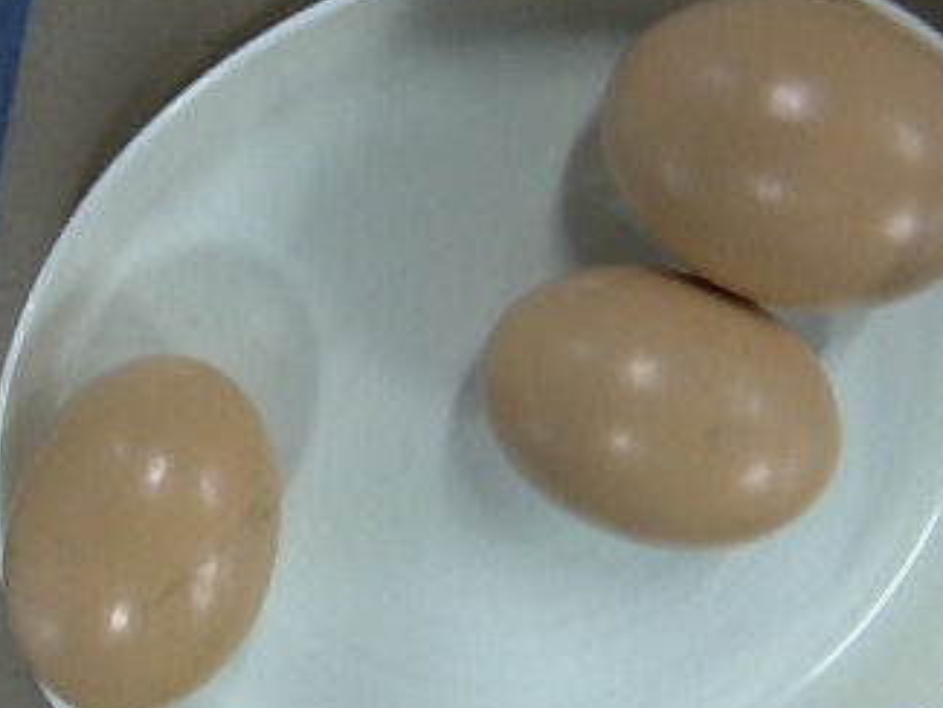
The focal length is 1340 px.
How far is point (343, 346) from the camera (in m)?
0.22
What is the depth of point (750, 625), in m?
0.26
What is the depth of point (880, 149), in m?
0.18
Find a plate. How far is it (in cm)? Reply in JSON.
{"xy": [915, 636], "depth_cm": 25.4}
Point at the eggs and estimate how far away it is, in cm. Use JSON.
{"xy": [665, 404], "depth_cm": 18.9}
